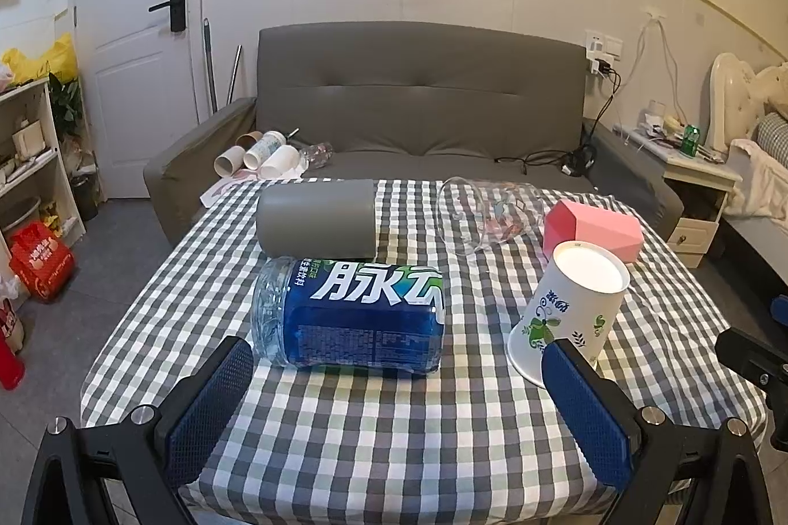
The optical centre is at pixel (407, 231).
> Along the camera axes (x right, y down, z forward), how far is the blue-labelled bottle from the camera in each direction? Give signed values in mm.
(-23, 41, 182)
